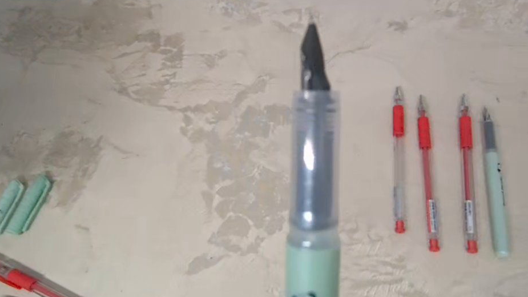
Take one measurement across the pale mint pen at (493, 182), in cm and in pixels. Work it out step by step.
Actual span ≈ 12.6 cm
Edge pixels: (485, 107), (502, 257)
Span in the image = √((502 - 485)² + (257 - 107)²) = 151 px
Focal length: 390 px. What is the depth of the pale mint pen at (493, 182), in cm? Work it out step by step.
Distance = focal length × actual span / span in the image = 390 × 12.6 / 151 = 32.5 cm
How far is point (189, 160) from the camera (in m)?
0.393
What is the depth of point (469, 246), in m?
0.303
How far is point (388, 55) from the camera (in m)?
0.418
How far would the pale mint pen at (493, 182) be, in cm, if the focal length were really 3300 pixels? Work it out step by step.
Distance = focal length × actual span / span in the image = 3300 × 12.6 / 151 = 275.4 cm
